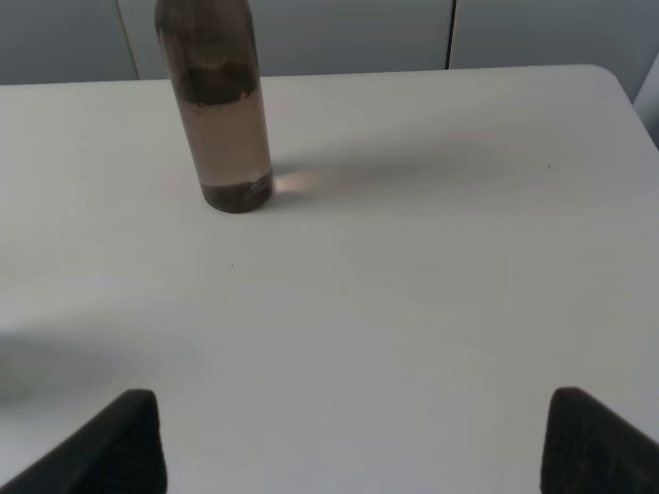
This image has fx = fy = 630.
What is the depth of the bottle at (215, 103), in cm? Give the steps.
Physical span ≈ 6.6 cm
Endpoints: (179, 109), (262, 97)
Apparent span = √((262 - 179)² + (109 - 97)²) = 84 px
Distance = focal length · physical span / apparent span = 630 · 6.6 / 84 = 49.5 cm
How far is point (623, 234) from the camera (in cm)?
52.1
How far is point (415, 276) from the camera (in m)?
0.492
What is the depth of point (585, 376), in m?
0.419
